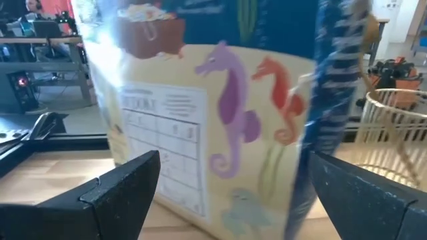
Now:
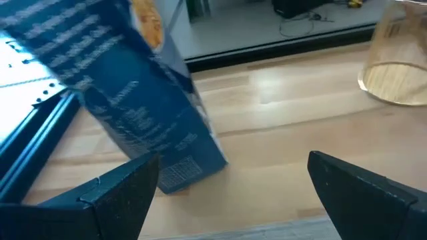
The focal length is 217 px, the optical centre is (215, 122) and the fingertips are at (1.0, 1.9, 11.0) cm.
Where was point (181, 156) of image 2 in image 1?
out of view
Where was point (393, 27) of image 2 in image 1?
[372, 133]
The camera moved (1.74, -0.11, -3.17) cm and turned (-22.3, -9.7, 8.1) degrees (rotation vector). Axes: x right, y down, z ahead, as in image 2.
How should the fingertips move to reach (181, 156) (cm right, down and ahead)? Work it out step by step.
Same point in image 1: out of view, so can't triangulate
Depth ≈ 16.9 cm
Right of the camera = (x − centre x) × depth / focal length = (181 − 215) × 16.9 / 217 = -2.6 cm
Down from the camera = (y − centre y) × depth / focal length = (156 − 122) × 16.9 / 217 = 2.6 cm
Offset = (right, down, depth) − fingertips = (-2.6, 2.6, 16.9) − (1.0, 1.9, 11.0) = (-3.6, 0.7, 5.9) cm
Between the fingers? no
